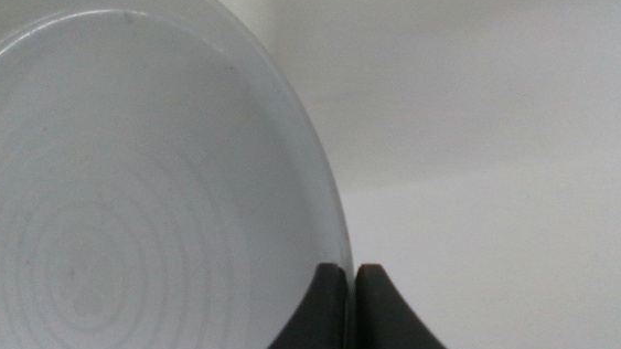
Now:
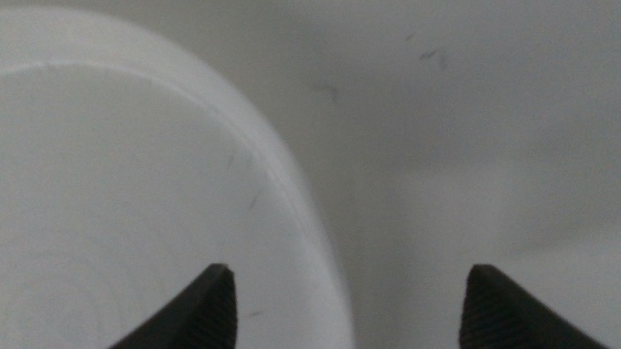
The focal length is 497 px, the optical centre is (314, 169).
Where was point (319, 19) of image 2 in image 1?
out of view
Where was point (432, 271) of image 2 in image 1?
[322, 5]
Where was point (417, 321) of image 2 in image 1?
[315, 28]
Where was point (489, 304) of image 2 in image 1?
on the gripper
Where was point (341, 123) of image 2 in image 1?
out of view
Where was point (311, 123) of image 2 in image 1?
out of view
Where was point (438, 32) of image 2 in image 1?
out of view
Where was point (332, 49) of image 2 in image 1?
out of view
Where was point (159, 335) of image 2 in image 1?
on the gripper
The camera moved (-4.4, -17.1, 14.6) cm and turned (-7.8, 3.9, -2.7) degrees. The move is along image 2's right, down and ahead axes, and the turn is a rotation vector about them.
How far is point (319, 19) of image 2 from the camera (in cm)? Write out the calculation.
Match in image 1: out of view, so can't triangulate
Depth by eye ≈ 15.8 cm
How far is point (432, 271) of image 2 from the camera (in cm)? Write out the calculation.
Match in image 1: (322, 5)
Lens distortion: small
Corrected for the turn = (322, 5) rotated by (7.8, -3.9, 2.7) degrees = (297, -74)
Disparity in y = -74 - 271 = -345 px
Pixels from centre = -74 - 169 = -243 px
Depth = (focal length × move down - pixels from centre × move ahead) / disparity = (497 × (-17.1) - (-243) × 14.6) / (-345) = (-8498.7 - (-3547.8)) / (-345) = -4950.9 / (-345) = 14.4 cm
